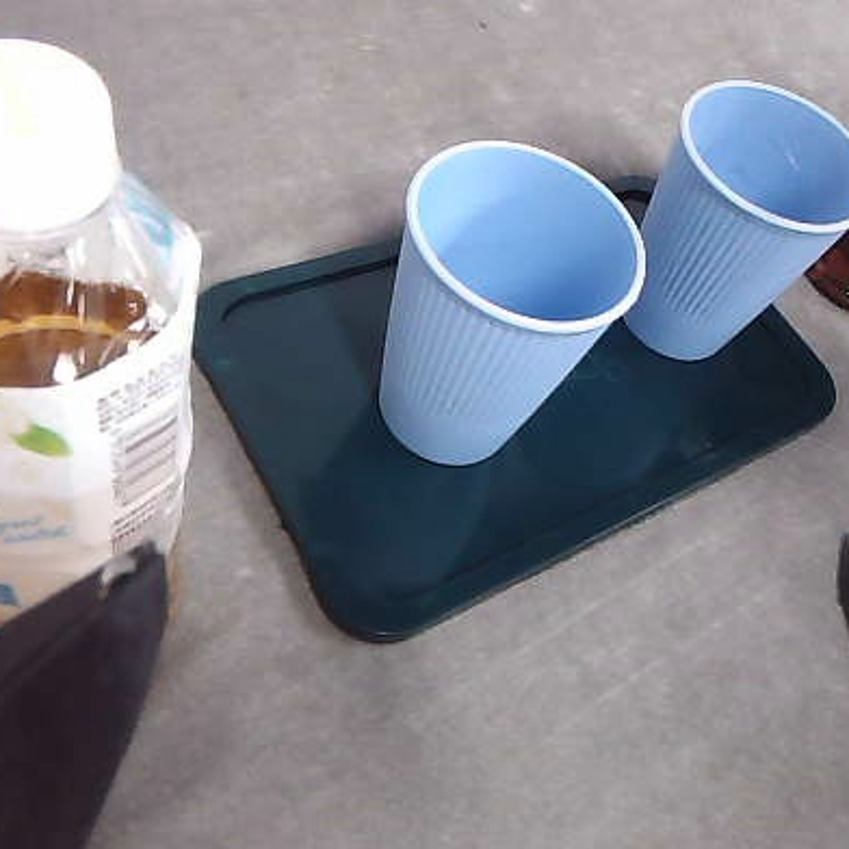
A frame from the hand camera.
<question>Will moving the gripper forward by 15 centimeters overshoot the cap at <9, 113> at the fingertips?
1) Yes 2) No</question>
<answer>1)</answer>
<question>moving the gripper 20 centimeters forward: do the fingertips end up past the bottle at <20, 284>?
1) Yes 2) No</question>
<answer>1)</answer>
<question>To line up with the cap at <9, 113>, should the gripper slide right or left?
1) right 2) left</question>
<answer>2)</answer>
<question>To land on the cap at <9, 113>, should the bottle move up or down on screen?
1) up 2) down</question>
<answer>1)</answer>
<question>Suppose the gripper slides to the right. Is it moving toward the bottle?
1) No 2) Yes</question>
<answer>1)</answer>
